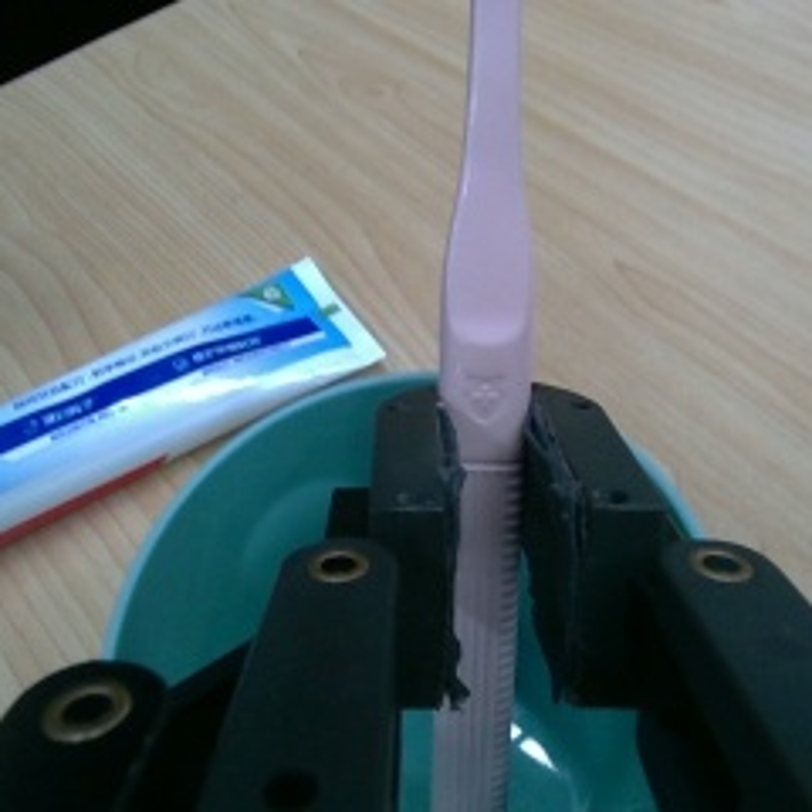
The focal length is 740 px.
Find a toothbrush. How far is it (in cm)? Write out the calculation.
Position in the image: (485, 353)
Endpoints: (443, 405), (524, 406)
Apparent size = √((524 - 443)² + (406 - 405)²) = 81 px
True size ≈ 1.1 cm
Distance from the camera = focal length × true size / apparent size = 740 × 1.1 / 81 = 10.0 cm
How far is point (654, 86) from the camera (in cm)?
32.7
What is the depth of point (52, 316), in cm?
28.8
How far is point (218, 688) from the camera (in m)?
0.066
